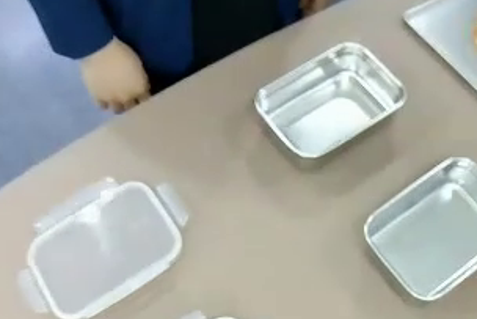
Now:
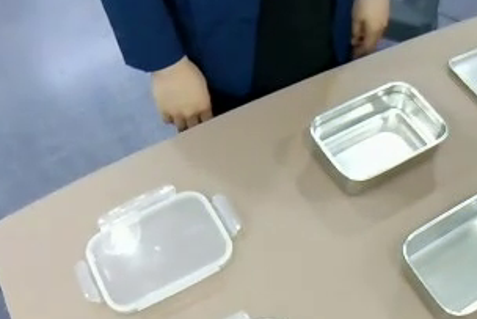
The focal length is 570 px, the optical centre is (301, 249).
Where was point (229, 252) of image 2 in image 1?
[179, 246]
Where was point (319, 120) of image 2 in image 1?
[264, 92]
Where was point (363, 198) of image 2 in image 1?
[318, 174]
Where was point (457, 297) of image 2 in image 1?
[426, 279]
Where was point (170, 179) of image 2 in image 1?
[110, 171]
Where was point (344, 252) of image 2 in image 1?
[301, 236]
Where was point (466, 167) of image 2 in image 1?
[429, 131]
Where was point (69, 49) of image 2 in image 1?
[14, 25]
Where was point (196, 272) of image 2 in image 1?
[145, 272]
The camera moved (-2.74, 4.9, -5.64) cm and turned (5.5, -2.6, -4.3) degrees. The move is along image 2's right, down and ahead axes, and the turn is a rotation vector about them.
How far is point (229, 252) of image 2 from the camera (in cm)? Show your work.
Match in image 1: (179, 246)
Lens distortion: small
Corrected for the turn = (179, 246) rotated by (-5.5, 2.6, 4.3) degrees = (204, 292)
Disparity in y = 292 − 252 = 40 px
Pixels from centre = 292 − 249 = 43 px
Depth = (focal length × move down − pixels from centre × move ahead) / disparity = (570 × 4.9 − 43 × (-5.64)) / 40 = (2793 − (-242.52)) / 40 = 3035.52 / 40 = 75.9 cm
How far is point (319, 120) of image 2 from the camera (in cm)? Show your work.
Match in image 1: (264, 92)
Lens distortion: small
Corrected for the turn = (264, 92) rotated by (-5.5, 2.6, 4.3) degrees = (300, 148)
Disparity in y = 148 − 120 = 28 px
Pixels from centre = 148 − 249 = -101 px
Depth = (focal length × move down − pixels from centre × move ahead) / disparity = (570 × 4.9 − (-101) × (-5.64)) / 28 = (2793 − 569.64) / 28 = 2223.36 / 28 = 79.4 cm
